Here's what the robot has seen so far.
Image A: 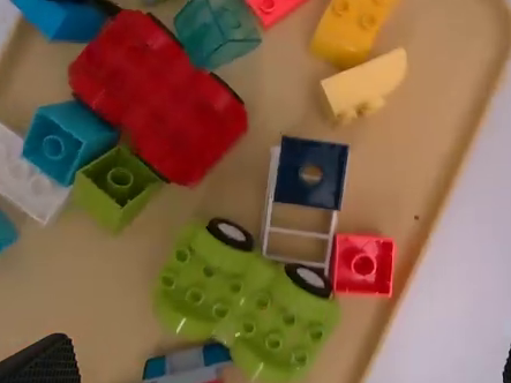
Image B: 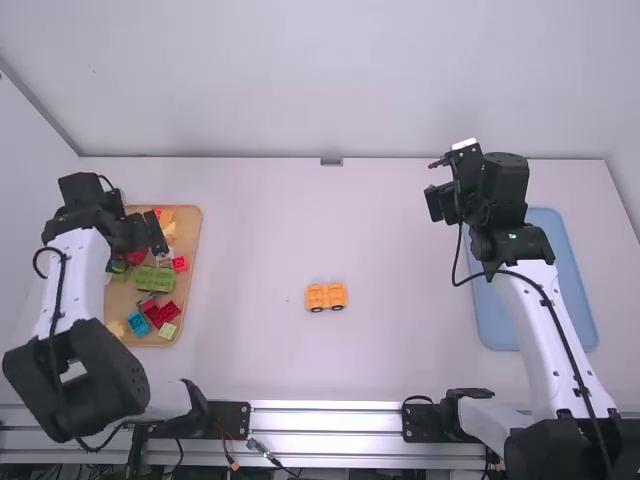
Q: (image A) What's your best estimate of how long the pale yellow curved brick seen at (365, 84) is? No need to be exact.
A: 0.05 metres
